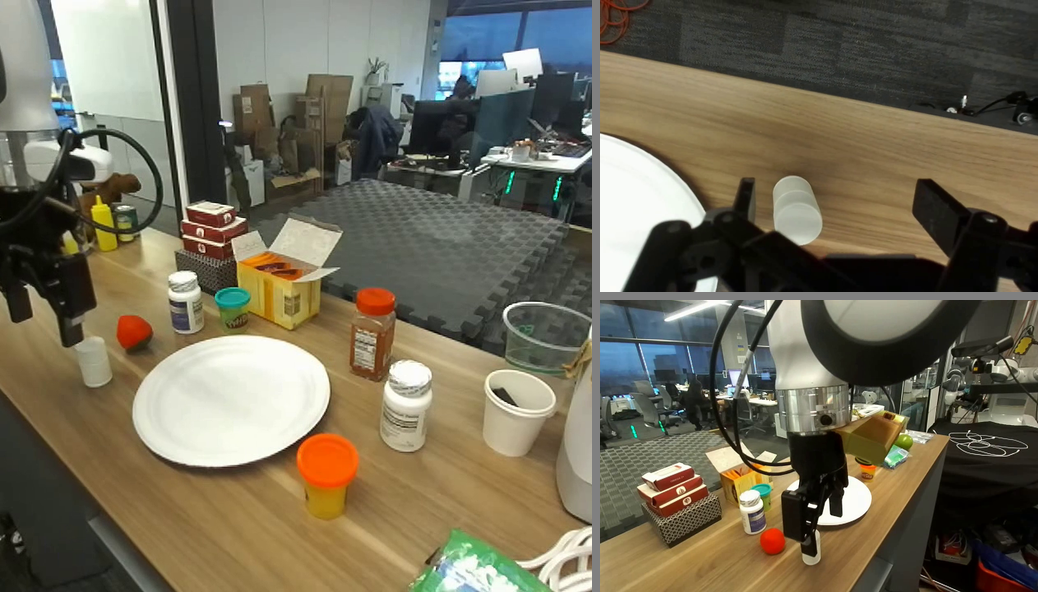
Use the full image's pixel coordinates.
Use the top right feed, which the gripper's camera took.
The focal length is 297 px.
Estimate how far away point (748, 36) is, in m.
1.230
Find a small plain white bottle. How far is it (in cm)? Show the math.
Pixel: (797, 214)
Endpoints: (773, 211), (820, 210)
Size in the image = sqrt((820 - 773)^2 + (211 - 210)^2) = 47 px
Real size: about 3.1 cm
Distance from the camera = focal length * real size / size in the image = 297 * 3.1 / 47 = 19.6 cm
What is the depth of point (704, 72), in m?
0.225
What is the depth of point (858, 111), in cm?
23.5
